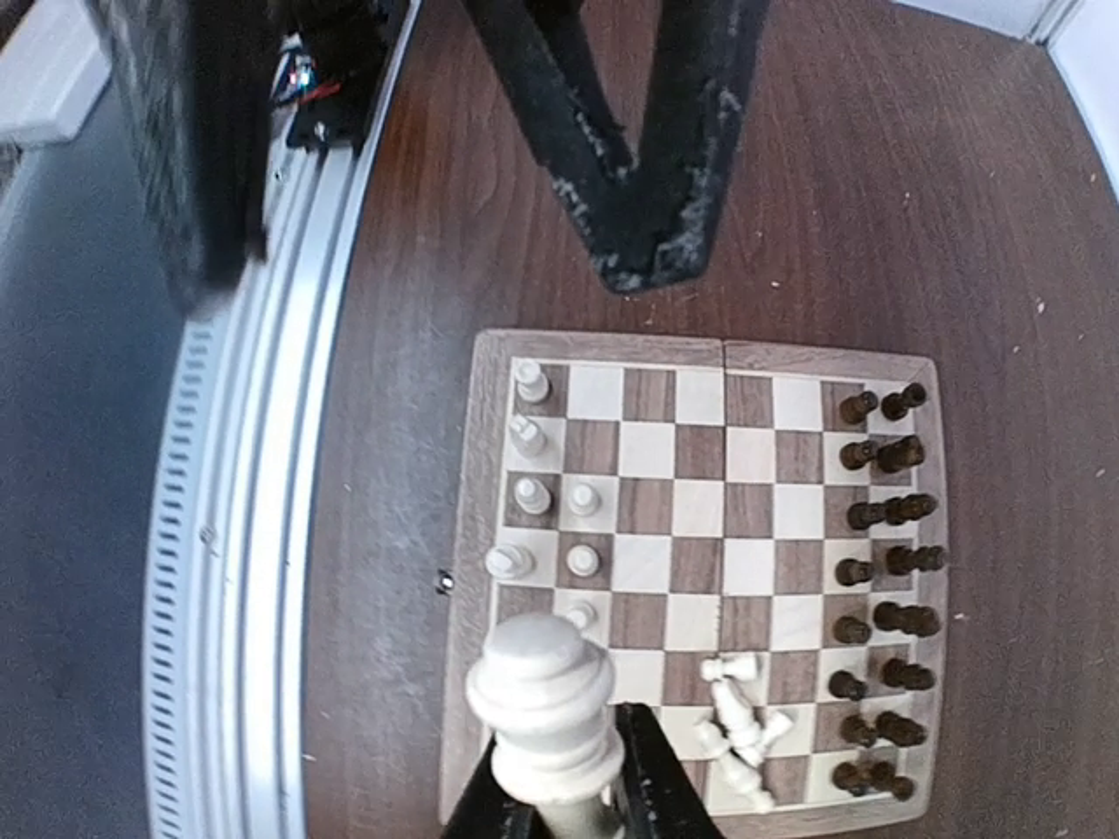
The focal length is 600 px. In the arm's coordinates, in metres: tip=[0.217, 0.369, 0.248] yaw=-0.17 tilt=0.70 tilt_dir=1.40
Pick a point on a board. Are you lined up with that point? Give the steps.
Board: at (705, 441)
Spot straight below the gripper: (577, 732)
Error right in the image ~ 0.070 m
Error up in the image ~ 0.102 m
Image right, in the arm's axes = (cos(yaw), sin(yaw)) = (cos(-0.17), sin(-0.17)) = (0.986, -0.169)
Image up, in the arm's axes = (-sin(yaw), cos(yaw)) = (0.169, 0.986)
Move = error right * image right + error up * image up = 0.070 * (0.986, -0.169) + 0.102 * (0.169, 0.986) = (0.086, 0.089) m
New position = tip + move = (0.217, 0.369) + (0.086, 0.089) = (0.303, 0.458) m
Distance to move = sqrt(0.086**2 + 0.089**2) = 0.124 m
Lined up (within 0.02 m)? 0.124 >= 0.02, so no
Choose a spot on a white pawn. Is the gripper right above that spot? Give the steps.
White pawn: at (530, 380)
Spot straight below the gripper: (577, 732)
Error right in the image ~ -0.024 m
Error up in the image ~ 0.135 m
Image right, in the arm's axes = (cos(yaw), sin(yaw)) = (cos(-0.17), sin(-0.17)) = (0.986, -0.169)
Image up, in the arm's axes = (-sin(yaw), cos(yaw)) = (0.169, 0.986)
Move = error right * image right + error up * image up = -0.024 * (0.986, -0.169) + 0.135 * (0.169, 0.986) = (-0.001, 0.137) m
New position = tip + move = (0.217, 0.369) + (-0.001, 0.137) = (0.216, 0.506) m
Distance to move = sqrt((-0.001)**2 + 0.137**2) = 0.137 m
Lined up (within 0.02 m)? 0.137 >= 0.02, so no
